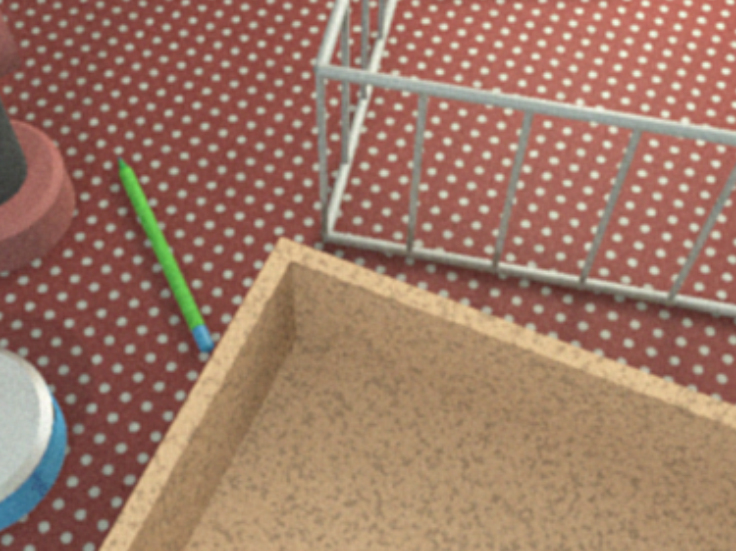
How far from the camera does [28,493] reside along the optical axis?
0.449 m

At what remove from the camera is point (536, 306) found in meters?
0.527

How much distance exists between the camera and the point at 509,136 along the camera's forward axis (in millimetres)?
587

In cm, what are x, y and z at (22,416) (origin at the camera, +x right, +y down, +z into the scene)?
(-15.4, 6.3, 45.2)

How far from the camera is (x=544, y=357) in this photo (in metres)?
0.429

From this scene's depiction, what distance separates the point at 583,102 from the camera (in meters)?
0.601

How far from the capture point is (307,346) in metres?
0.509

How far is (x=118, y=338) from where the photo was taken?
1.684 feet

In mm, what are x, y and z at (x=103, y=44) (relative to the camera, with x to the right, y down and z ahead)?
(-161, -141, 621)

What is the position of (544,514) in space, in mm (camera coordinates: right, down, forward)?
(80, 109, 465)

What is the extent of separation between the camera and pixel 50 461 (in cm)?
45.7

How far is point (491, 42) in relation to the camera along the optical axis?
0.626 m
